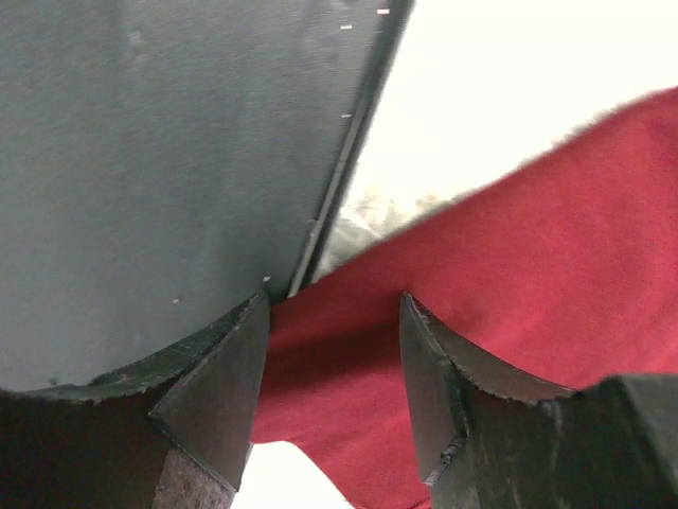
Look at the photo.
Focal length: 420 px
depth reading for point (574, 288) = 6 inches
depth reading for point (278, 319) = 6 inches
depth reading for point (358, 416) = 7 inches
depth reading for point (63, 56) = 5 inches
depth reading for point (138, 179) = 5 inches
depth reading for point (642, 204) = 5 inches
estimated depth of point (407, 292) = 6 inches
